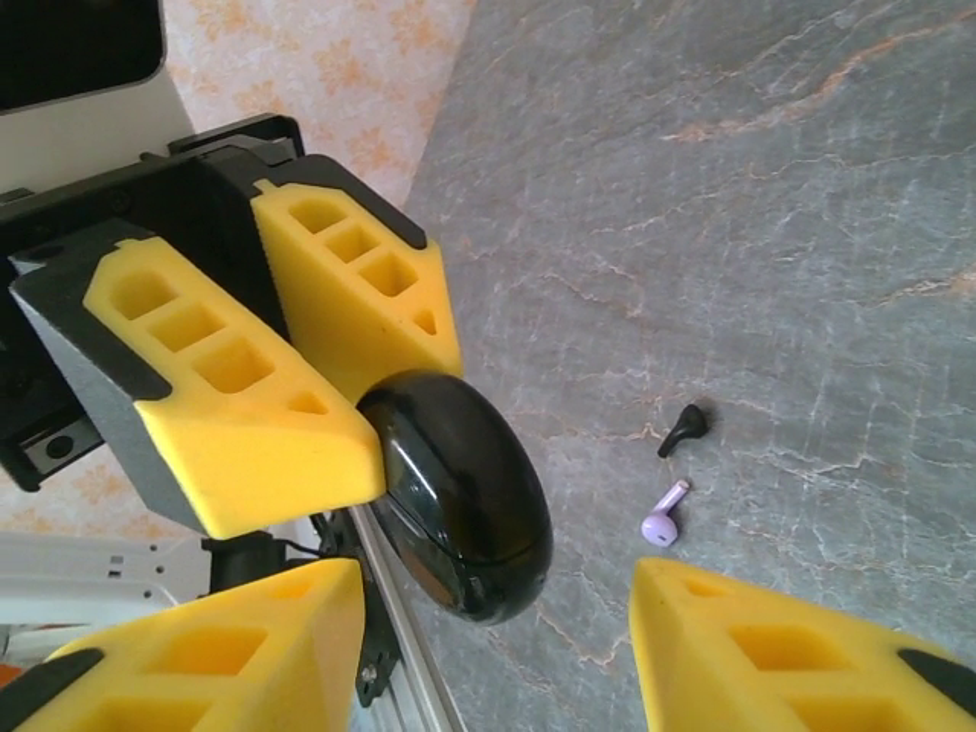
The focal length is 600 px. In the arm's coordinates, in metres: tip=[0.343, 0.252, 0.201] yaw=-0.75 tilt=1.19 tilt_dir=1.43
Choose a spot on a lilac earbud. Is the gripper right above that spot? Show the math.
Lilac earbud: at (659, 529)
Going straight down, the gripper lands at: (500, 585)
Error right in the image: about -0.112 m, ignoring height (the point only appears right of the landing spot because of the viewpoint)
Error up in the image: about 0.035 m
Image right, in the arm's axes = (cos(yaw), sin(yaw)) = (cos(-0.75), sin(-0.75)) = (0.732, -0.682)
Image up, in the arm's axes = (-sin(yaw), cos(yaw)) = (0.682, 0.732)
Move = error right * image right + error up * image up = -0.112 * (0.732, -0.682) + 0.035 * (0.682, 0.732) = (-0.058, 0.102) m
Goal = tip + move = (0.343, 0.252) + (-0.058, 0.102) = (0.285, 0.354) m
Distance to move = sqrt((-0.058)^2 + 0.102^2) = 0.117 m
Lined up (within 0.02 m)? 0.117 >= 0.02, so no
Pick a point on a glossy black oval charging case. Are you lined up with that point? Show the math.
Glossy black oval charging case: at (462, 511)
Going straight down, the gripper lands at: (500, 585)
Error right in the image: about 0.001 m
Error up in the image: about 0.011 m
Image right, in the arm's axes = (cos(yaw), sin(yaw)) = (cos(-0.75), sin(-0.75)) = (0.732, -0.682)
Image up, in the arm's axes = (-sin(yaw), cos(yaw)) = (0.682, 0.732)
Move = error right * image right + error up * image up = 0.001 * (0.732, -0.682) + 0.011 * (0.682, 0.732) = (0.008, 0.007) m
Goal = tip + move = (0.343, 0.252) + (0.008, 0.007) = (0.351, 0.259) m
Distance to move = sqrt(0.008^2 + 0.007^2) = 0.011 m
Lined up (within 0.02 m)? 0.011 < 0.02, so yes
